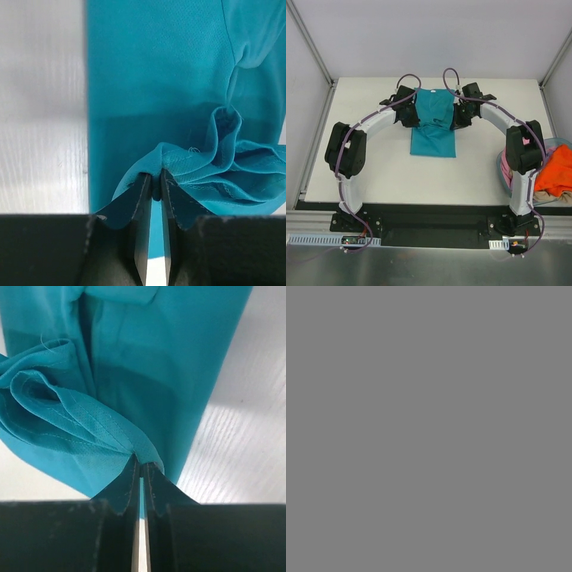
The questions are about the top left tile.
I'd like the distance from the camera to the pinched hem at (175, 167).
About 0.152 m

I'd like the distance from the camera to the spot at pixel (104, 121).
About 0.188 m

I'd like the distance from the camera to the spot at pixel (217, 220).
About 0.035 m

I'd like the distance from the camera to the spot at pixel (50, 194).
About 0.202 m

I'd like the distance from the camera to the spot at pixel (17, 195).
About 0.194 m

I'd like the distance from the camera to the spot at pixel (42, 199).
About 0.202 m

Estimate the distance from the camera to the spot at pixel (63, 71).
About 0.171 m

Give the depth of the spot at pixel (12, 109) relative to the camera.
About 0.171 m

